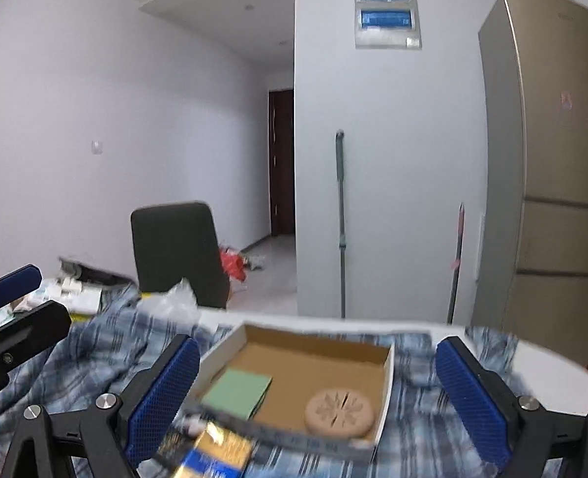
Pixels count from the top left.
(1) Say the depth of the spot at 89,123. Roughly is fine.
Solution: 1.5 metres
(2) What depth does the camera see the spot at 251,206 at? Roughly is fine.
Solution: 3.9 metres
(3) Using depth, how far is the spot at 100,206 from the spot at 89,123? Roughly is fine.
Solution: 0.6 metres
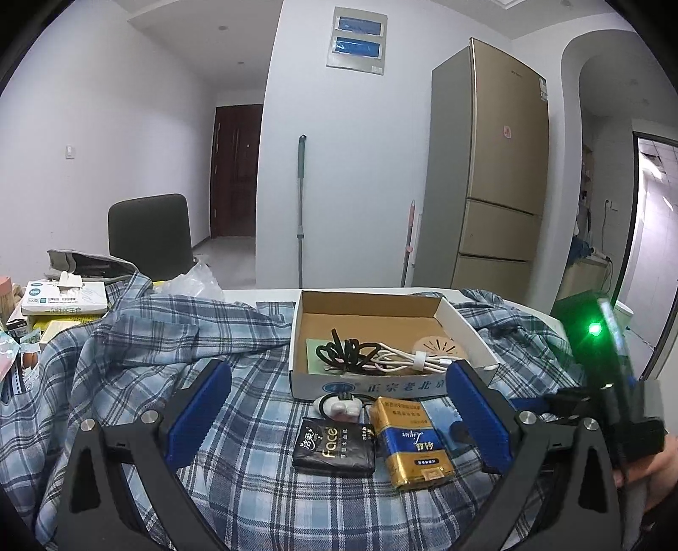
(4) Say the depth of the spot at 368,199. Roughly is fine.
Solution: 1.4 metres
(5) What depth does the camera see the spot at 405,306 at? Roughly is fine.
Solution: 0.4 metres
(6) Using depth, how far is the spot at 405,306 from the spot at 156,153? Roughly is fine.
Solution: 2.7 metres
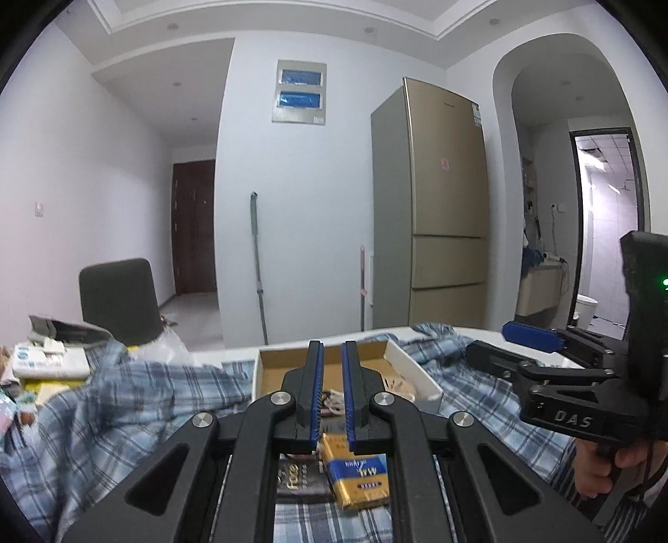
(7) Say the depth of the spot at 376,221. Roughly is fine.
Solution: 1.5 metres
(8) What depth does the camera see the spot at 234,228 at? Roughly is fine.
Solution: 1.4 metres
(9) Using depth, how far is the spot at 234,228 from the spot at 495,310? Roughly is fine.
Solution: 1.7 metres
